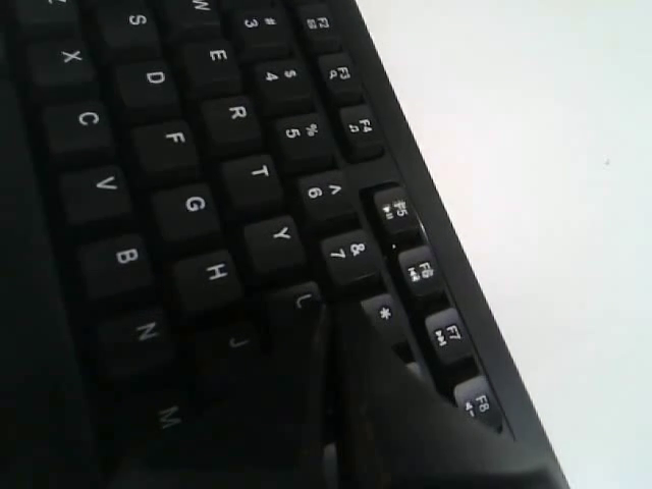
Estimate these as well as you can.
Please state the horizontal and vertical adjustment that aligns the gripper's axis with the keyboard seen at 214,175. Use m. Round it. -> Left 0.03 m / up 0.04 m.
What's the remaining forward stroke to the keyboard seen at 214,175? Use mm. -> 32 mm.
